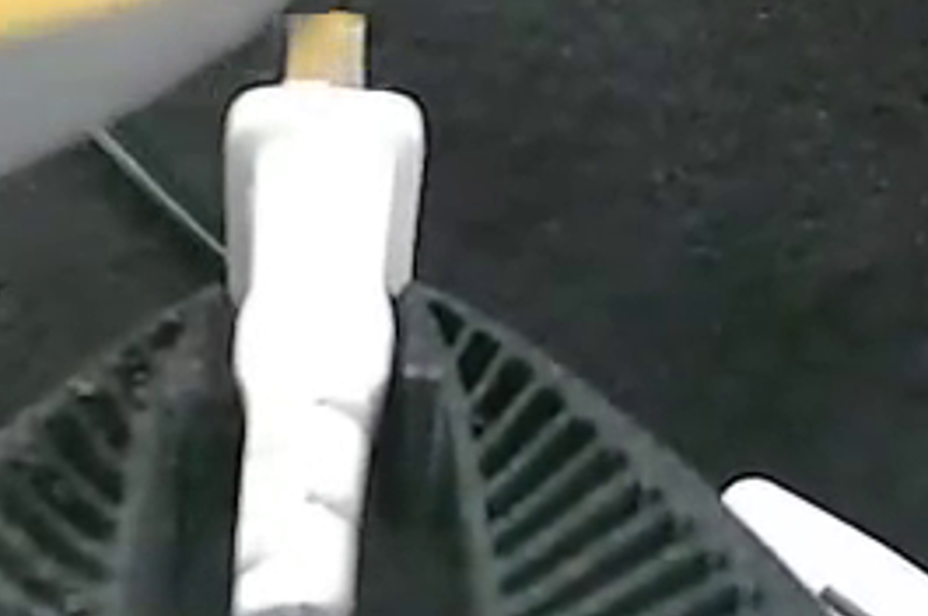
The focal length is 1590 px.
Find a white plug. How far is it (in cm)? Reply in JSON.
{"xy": [320, 152], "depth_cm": 13.1}
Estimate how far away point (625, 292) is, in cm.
21.5
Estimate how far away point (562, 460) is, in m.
0.111
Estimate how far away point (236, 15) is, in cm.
11.8
